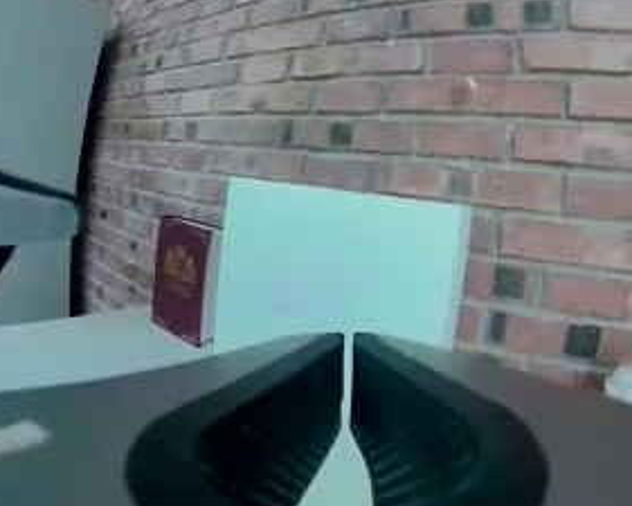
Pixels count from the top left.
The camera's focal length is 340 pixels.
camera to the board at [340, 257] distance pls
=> About 0.284 meters
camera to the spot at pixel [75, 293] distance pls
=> About 1.065 meters
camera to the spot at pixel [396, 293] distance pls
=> About 0.261 meters
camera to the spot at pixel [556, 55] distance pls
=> About 0.306 meters
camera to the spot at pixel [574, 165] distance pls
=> About 0.322 meters
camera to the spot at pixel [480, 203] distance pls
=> About 0.390 meters
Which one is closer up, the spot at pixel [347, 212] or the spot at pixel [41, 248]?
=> The spot at pixel [347, 212]
